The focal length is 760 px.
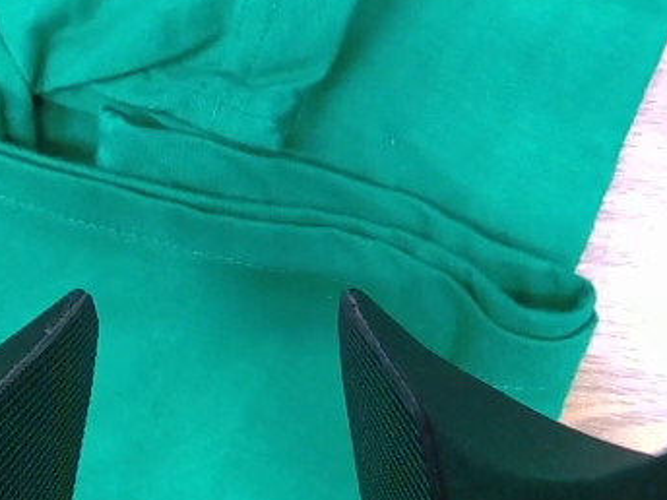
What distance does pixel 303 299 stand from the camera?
18.4cm

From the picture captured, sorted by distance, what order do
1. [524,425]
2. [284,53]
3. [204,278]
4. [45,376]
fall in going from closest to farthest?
[524,425] < [45,376] < [284,53] < [204,278]

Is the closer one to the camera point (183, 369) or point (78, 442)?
point (78, 442)

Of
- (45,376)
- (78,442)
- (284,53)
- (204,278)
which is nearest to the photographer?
(45,376)

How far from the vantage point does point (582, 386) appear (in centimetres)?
18.4

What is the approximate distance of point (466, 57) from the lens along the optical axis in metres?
0.16

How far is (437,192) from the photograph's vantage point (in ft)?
0.57

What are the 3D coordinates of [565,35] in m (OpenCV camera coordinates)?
(0.047, -0.044, 0.159)

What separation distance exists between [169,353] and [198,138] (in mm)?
60

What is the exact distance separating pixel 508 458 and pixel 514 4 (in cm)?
11.2

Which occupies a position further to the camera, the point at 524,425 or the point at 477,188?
the point at 477,188

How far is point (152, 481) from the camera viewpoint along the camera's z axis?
0.21 m

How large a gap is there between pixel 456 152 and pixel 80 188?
0.282 feet

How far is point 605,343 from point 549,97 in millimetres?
58

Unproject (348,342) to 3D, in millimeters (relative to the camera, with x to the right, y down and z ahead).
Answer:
(2, 17, 143)

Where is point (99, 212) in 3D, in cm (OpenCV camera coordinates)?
(-5.6, -0.9, 17.6)

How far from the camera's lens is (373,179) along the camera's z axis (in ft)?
0.57

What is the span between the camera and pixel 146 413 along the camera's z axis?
20.2 cm

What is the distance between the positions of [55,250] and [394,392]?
0.12 metres

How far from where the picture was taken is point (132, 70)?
16.5cm

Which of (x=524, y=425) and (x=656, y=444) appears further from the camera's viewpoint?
(x=656, y=444)

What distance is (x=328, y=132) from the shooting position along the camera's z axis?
0.17 metres

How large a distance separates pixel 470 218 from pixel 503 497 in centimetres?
11.8
